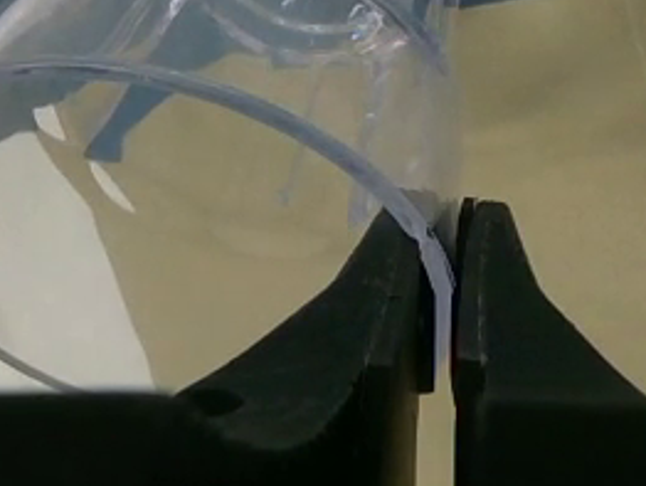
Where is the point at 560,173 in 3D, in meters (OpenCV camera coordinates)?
(0.055, -0.016, 0.222)

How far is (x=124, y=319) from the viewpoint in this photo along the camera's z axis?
0.960 ft

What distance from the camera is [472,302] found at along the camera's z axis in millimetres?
102

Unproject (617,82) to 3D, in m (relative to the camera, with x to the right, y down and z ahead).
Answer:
(0.065, -0.035, 0.206)

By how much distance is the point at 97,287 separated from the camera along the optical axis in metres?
0.29

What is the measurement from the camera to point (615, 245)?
0.734ft

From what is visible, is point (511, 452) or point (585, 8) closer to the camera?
point (511, 452)

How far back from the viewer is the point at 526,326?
0.10 m

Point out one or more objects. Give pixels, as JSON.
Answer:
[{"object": "clear glass", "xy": [208, 92]}]

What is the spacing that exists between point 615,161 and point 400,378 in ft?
0.48

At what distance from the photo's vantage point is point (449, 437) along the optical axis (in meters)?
0.04

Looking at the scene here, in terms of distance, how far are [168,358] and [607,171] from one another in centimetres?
14.2

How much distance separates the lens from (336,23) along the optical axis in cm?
16.6

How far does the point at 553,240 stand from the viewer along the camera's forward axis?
0.23 m

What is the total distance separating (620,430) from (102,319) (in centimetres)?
26.6

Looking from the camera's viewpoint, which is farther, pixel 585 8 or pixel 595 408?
pixel 585 8
